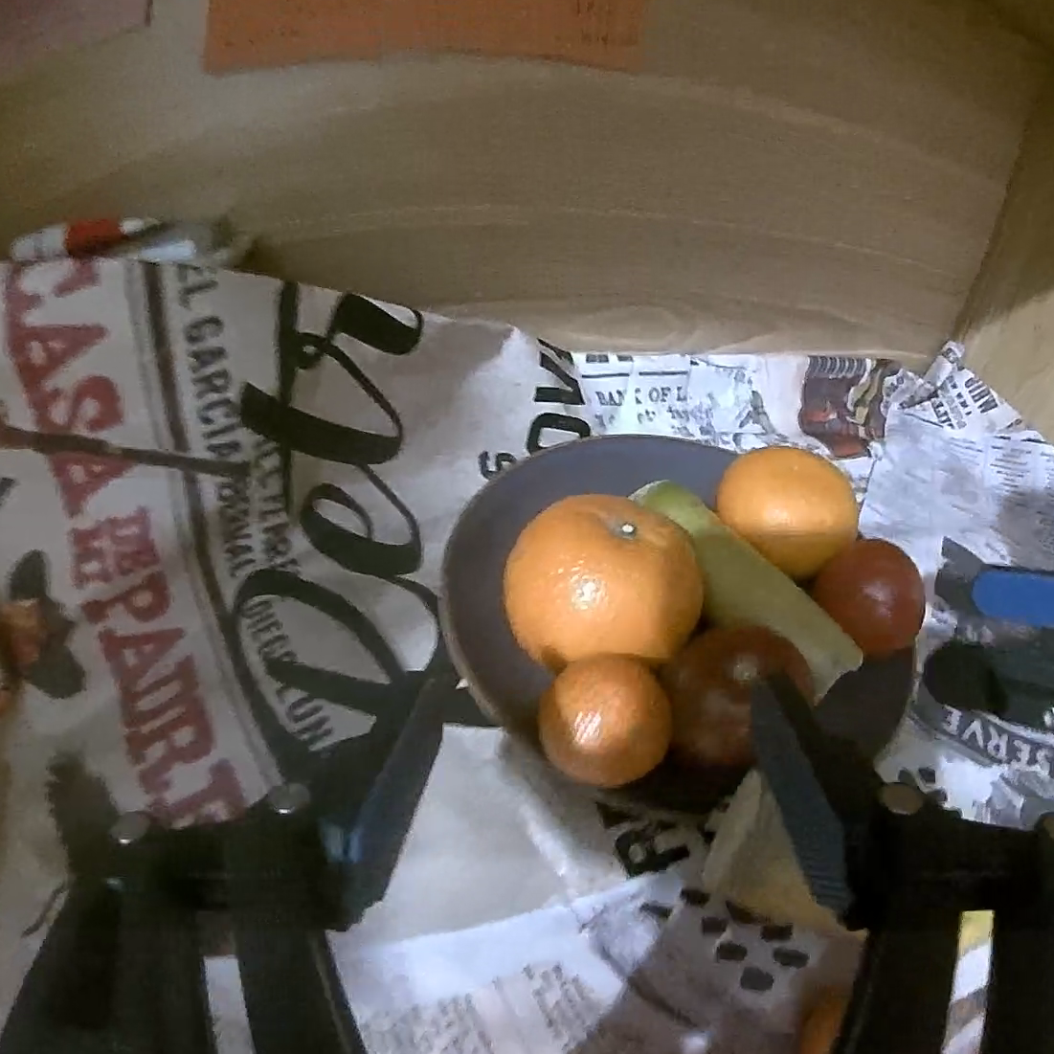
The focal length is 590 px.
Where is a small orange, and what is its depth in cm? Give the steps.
Location: (605, 718)
Endpoints: (538, 723), (674, 723)
Size in pixels = 674 - 538 = 136 px
Actual size ≈ 3.7 cm
Depth = focal length × actual size / size in pixels = 590 × 3.7 / 136 = 16.1 cm
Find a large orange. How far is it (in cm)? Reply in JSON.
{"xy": [603, 579], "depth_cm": 17.4}
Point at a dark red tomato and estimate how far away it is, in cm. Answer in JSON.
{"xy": [728, 694], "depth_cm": 16.1}
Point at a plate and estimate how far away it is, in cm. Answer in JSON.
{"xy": [493, 527], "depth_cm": 23.8}
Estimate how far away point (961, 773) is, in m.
0.193
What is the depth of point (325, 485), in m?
0.223
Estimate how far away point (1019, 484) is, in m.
0.360
